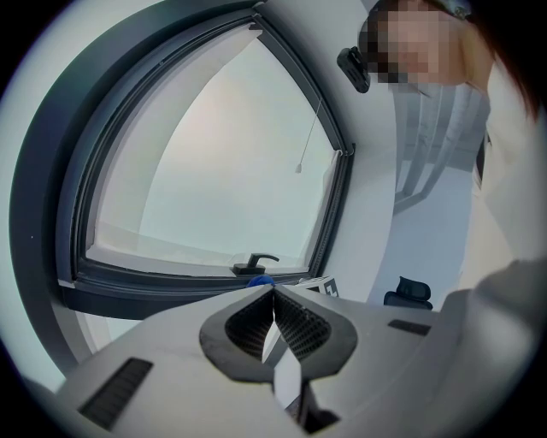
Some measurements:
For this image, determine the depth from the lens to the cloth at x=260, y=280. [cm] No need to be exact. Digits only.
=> 30
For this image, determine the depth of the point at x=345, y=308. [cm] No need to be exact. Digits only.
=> 6
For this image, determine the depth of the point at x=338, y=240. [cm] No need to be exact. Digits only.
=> 64
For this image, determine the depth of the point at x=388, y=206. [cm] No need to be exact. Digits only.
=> 52
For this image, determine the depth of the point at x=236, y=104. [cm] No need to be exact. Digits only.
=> 26
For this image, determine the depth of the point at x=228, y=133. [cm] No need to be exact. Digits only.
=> 27
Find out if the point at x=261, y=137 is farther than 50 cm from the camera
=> no
